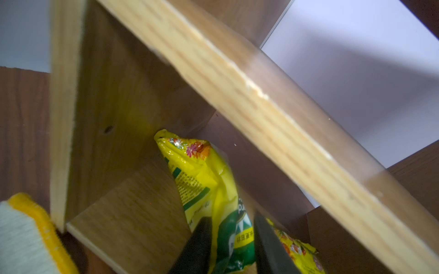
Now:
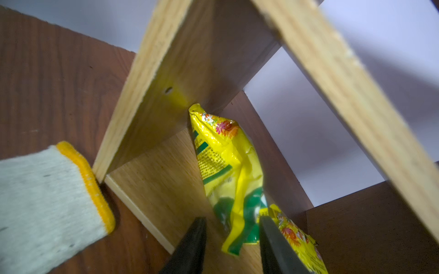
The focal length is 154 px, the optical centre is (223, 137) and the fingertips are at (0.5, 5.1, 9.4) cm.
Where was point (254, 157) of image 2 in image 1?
[228, 178]
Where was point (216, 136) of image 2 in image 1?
[187, 160]
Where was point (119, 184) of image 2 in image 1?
[83, 231]
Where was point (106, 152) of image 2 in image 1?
[57, 202]
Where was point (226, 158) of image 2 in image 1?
[202, 180]
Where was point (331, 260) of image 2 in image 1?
[336, 266]
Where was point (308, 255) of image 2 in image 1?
[306, 269]
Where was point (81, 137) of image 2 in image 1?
[43, 183]
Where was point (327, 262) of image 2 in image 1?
[331, 269]
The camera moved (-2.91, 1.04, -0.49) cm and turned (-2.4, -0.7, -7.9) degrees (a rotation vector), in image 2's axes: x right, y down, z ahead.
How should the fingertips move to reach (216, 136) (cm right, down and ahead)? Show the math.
Match in image 1: (187, 160)
Lens distortion: small
Corrected for the turn = (187, 160) rotated by (2.4, 0.7, 7.9) degrees = (187, 148)
Disparity in x = 187 - 216 = -29 px
Pixels from centre = 187 - 223 = -36 px
Depth = (focal length · move right - pixels from centre · move ahead) / disparity = (154 · (-2.91) - (-36) · (-0.49)) / (-29) = (-448.14 - 17.64) / (-29) = -465.78 / (-29) = 16.1 cm
Right of the camera = (x - centre x) · depth / focal length = (216 - 223) · 16.1 / 154 = -0.7 cm
Down from the camera = (y - centre y) · depth / focal length = (136 - 137) · 16.1 / 154 = -0.1 cm
From the fingertips = (right, down, depth) - fingertips = (-0.7, -0.1, 16.1) - (0.5, 5.1, 9.4) = (-1.2, -5.2, 6.7) cm
Between the fingers? no
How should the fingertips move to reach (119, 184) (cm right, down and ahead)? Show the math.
Match in image 1: (83, 231)
Lens distortion: small
Corrected for the turn = (83, 231) rotated by (2.4, 0.7, 7.9) degrees = (79, 202)
Disparity in x = 79 - 119 = -40 px
Pixels from centre = 79 - 223 = -144 px
Depth = (focal length · move right - pixels from centre · move ahead) / disparity = (154 · (-2.91) - (-144) · (-0.49)) / (-40) = (-448.14 - 70.56) / (-40) = -518.7 / (-40) = 13.0 cm
Right of the camera ≈ -8.8 cm
Down from the camera ≈ 3.7 cm
From the fingertips = (right, down, depth) - fingertips = (-8.8, 3.7, 13.0) - (0.5, 5.1, 9.4) = (-9.3, -1.4, 3.6) cm
Between the fingers? no
